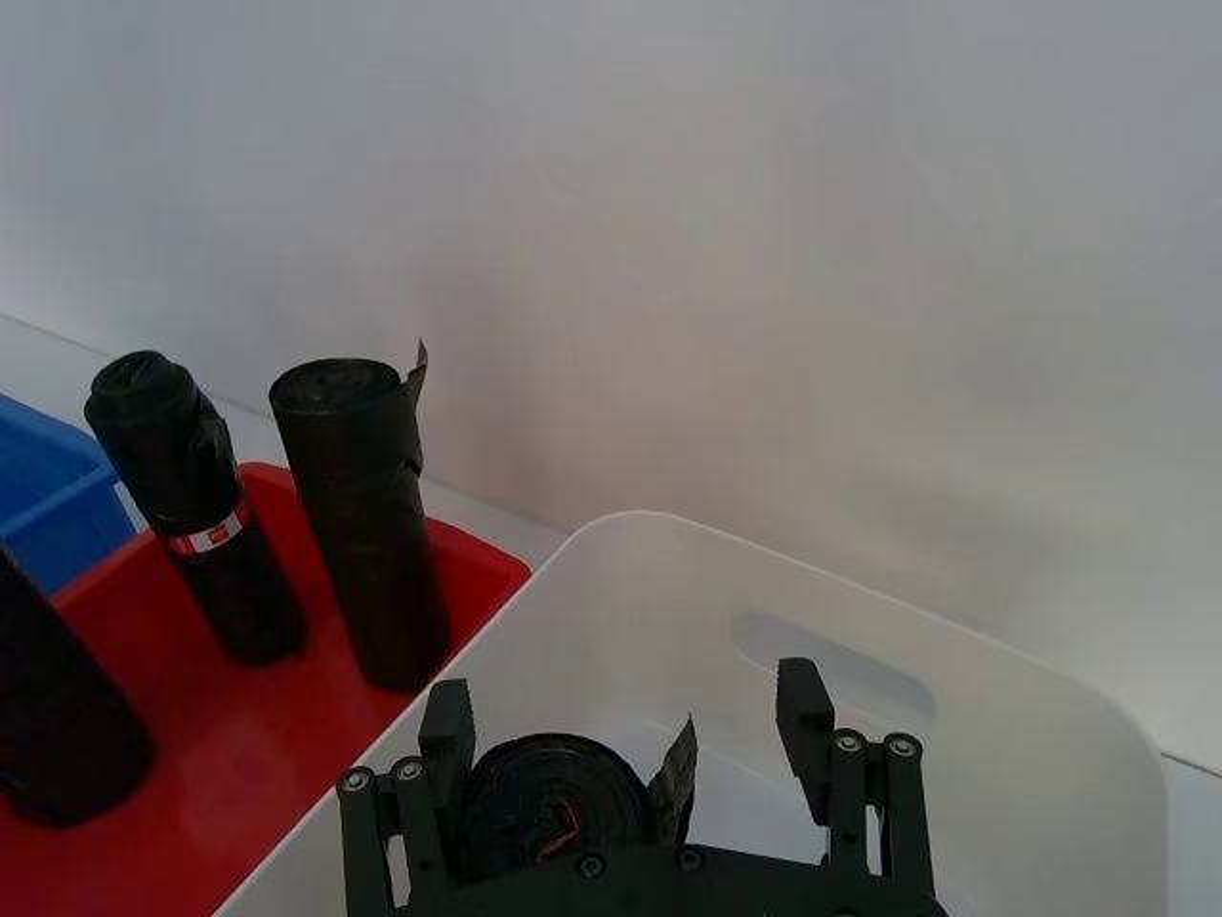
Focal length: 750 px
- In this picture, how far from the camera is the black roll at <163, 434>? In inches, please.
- 11.0 inches
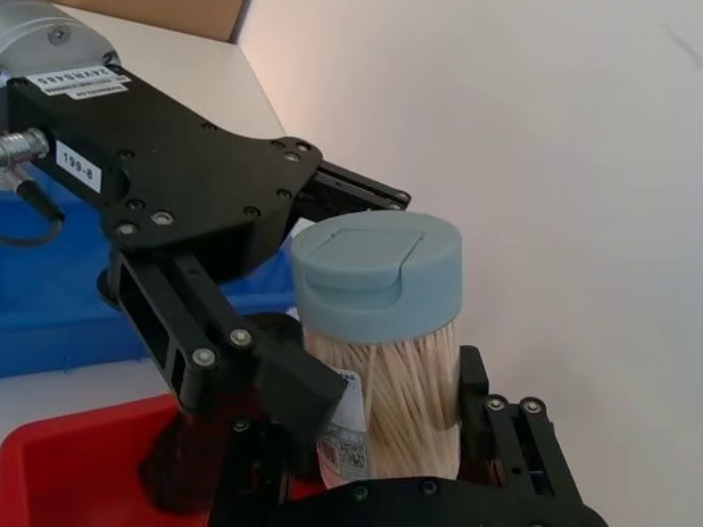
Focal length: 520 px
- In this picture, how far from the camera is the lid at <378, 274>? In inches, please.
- 5.2 inches
